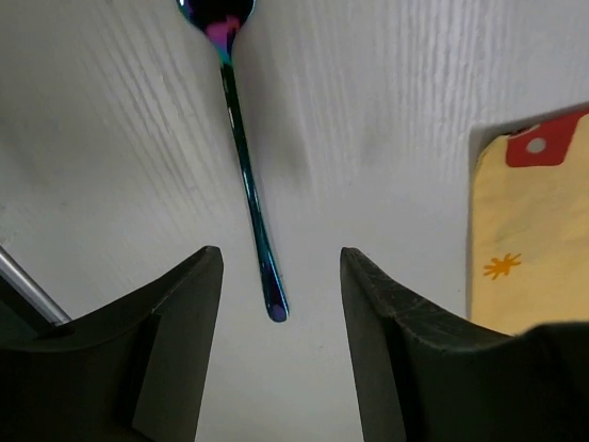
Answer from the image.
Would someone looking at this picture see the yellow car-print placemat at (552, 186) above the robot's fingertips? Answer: Yes
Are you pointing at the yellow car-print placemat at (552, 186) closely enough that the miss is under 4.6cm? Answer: No
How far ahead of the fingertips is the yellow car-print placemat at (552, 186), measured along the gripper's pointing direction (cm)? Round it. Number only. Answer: 3
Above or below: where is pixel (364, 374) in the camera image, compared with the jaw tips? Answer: Below
